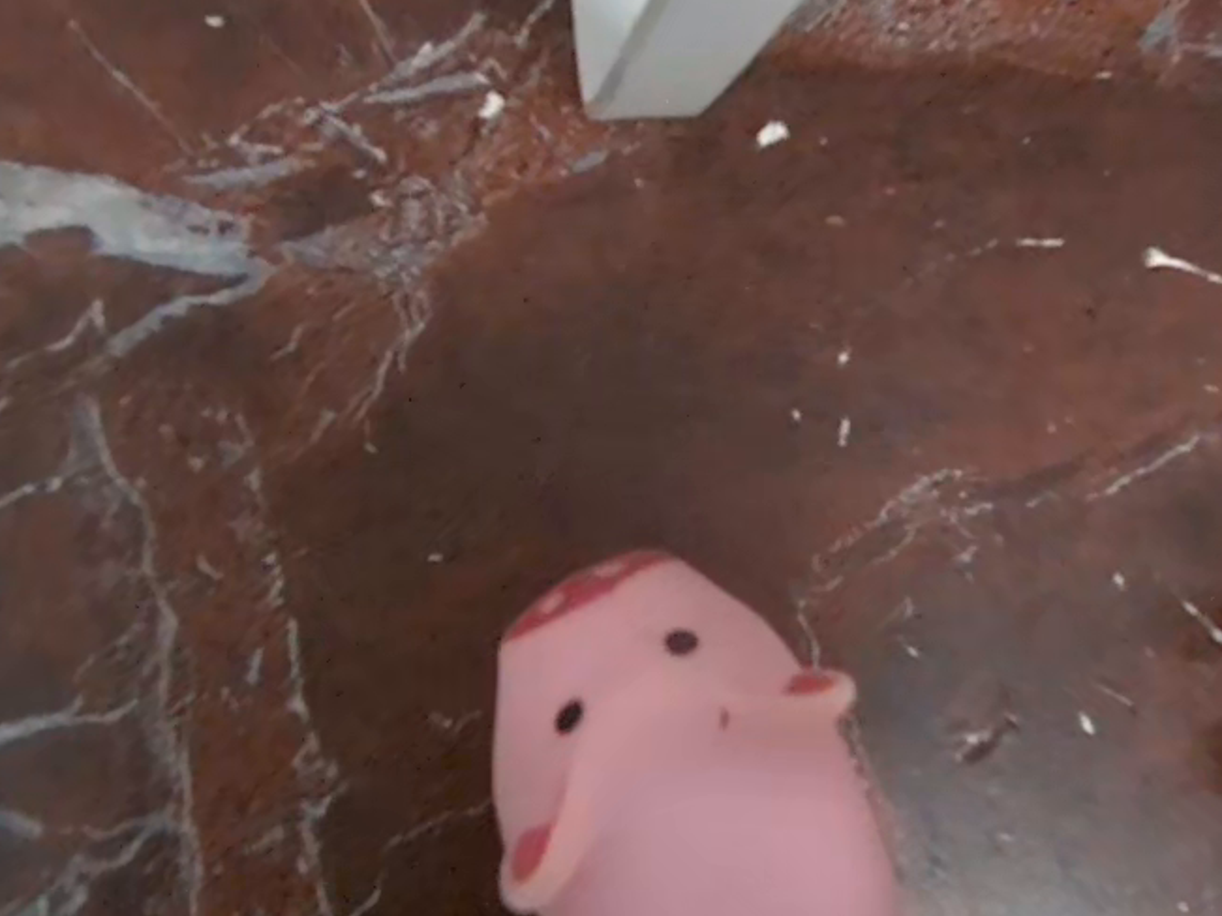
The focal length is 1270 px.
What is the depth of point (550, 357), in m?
0.133
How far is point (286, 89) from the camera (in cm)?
13.0
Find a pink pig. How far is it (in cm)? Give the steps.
Pixel: (693, 830)
Edges: (503, 896), (879, 820)
Apparent size = √((879 − 503)² + (896 − 820)²) = 384 px
Real size ≈ 3.4 cm
Distance = focal length × real size ÷ apparent size = 1270 × 3.4 ÷ 384 = 11.2 cm
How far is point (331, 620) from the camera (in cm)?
12.6
